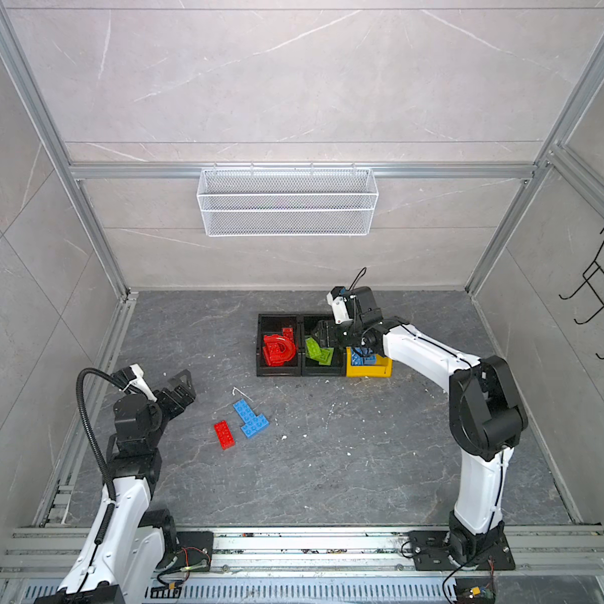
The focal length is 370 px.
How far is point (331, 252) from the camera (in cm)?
116.4
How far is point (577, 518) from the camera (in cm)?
84.0
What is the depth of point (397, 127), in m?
0.870
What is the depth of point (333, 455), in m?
0.879
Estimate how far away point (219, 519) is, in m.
0.795
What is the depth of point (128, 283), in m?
1.245
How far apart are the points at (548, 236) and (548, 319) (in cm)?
21.8
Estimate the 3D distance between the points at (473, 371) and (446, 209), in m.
0.652
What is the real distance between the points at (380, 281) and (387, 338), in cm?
61.3
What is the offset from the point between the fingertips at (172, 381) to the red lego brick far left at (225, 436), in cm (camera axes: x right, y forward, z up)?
11.4, 4.7, -14.2
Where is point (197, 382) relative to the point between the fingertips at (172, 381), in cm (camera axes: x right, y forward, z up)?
2.0, 16.4, -3.1
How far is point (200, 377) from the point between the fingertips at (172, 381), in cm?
17.6
